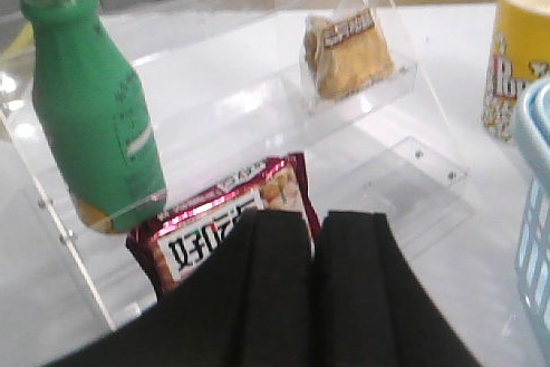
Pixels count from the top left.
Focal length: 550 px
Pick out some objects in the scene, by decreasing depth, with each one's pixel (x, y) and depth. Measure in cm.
brown snack package: [344, 57]; 48.8 cm
dark red snack packet: [170, 245]; 37.0 cm

